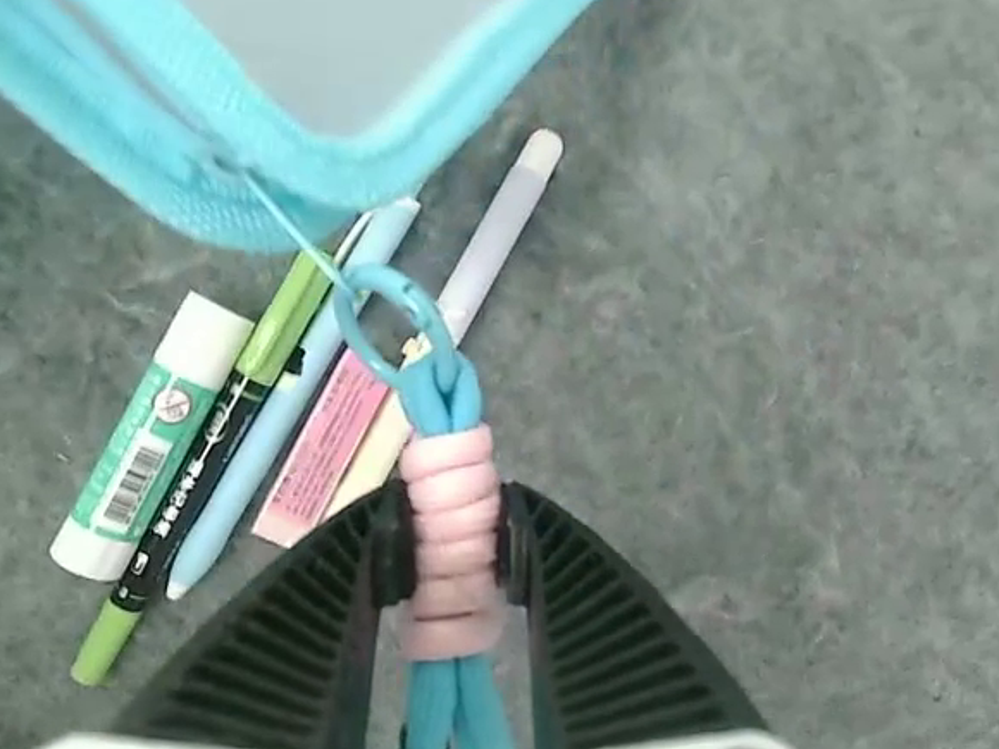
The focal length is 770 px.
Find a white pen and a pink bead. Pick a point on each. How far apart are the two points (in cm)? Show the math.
White pen: at (495, 233), depth ~ 23.7 cm
Pink bead: at (452, 493), depth ~ 13.1 cm
Difference across the image ~ 6.5 cm
Depth difference = 23.7 - 13.1 = 10.6 cm
Total distance = sqrt(difference across the image**2 + depth difference**2) = sqrt(6.5**2 + 10.6**2) = 12.4 cm
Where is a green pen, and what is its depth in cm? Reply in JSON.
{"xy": [202, 493], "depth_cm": 23.0}
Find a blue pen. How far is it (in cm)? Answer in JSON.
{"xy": [288, 407], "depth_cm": 23.3}
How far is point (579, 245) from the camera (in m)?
0.251
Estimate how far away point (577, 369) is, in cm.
25.2
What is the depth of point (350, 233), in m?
0.232
